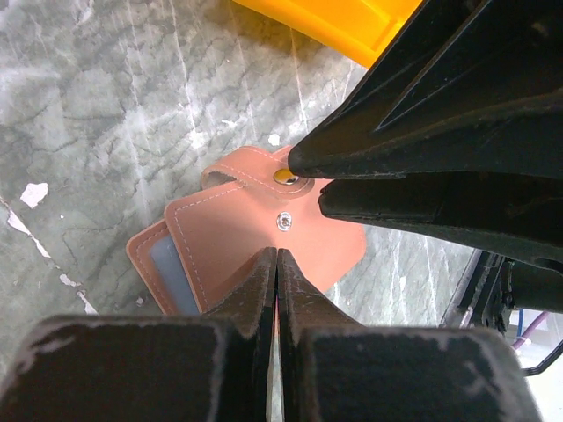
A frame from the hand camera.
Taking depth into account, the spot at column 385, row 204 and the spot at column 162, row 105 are 100 mm apart.
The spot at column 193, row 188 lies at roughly 153 mm from the camera.
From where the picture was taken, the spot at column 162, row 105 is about 145 mm away.
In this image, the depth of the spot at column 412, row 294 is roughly 279 mm.
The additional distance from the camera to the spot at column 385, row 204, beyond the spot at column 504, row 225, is 28 mm.
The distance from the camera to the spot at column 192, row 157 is 154 mm.
